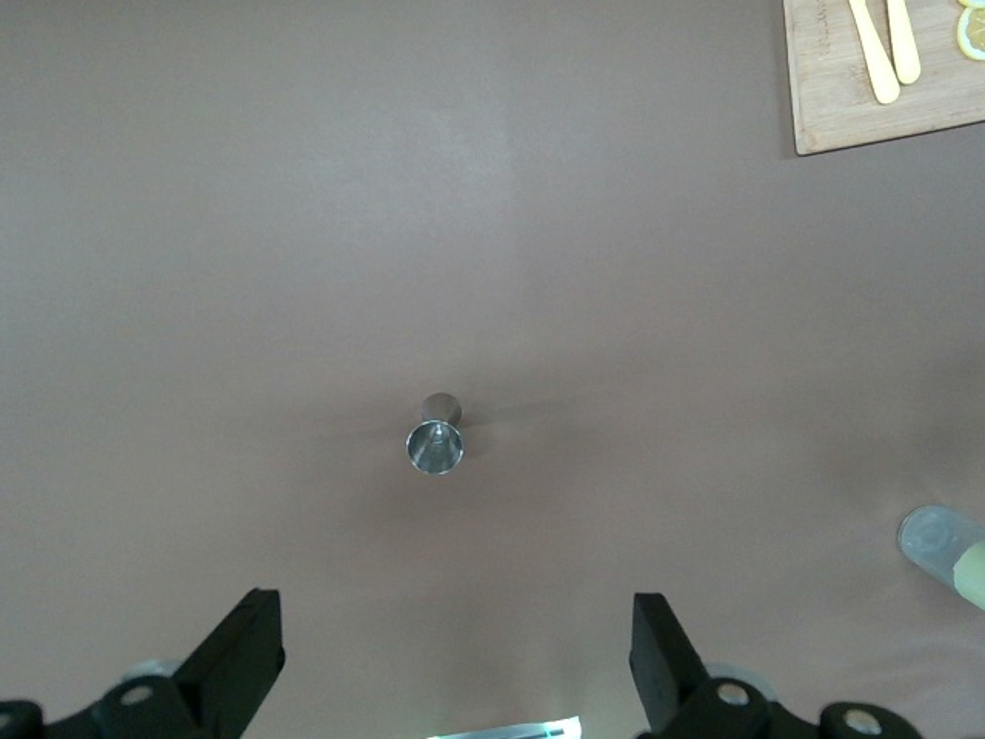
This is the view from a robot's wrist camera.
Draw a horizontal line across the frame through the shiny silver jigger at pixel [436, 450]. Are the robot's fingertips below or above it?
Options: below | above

below

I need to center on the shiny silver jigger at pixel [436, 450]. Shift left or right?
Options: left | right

left

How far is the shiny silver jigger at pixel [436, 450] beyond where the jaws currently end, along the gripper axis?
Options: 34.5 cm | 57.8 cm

34.5 cm

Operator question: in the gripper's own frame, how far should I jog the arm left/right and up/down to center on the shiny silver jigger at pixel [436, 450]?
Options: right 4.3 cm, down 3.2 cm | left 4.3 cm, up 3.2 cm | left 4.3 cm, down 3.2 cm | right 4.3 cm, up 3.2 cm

left 4.3 cm, down 3.2 cm

